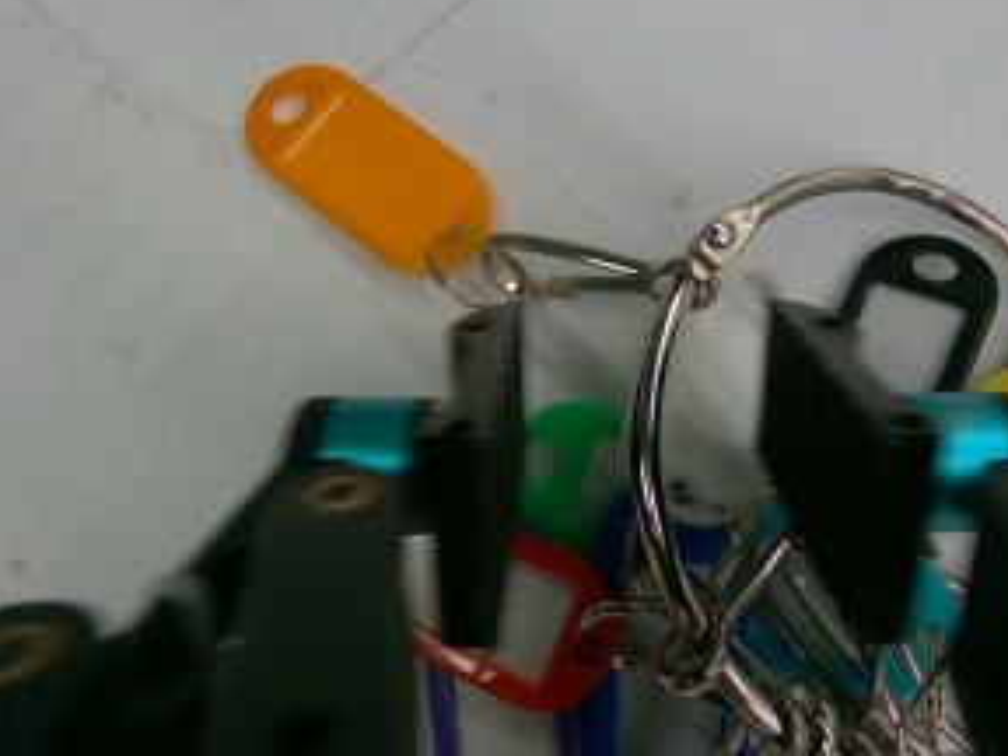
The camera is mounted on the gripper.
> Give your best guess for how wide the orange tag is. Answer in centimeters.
2.1 centimetres
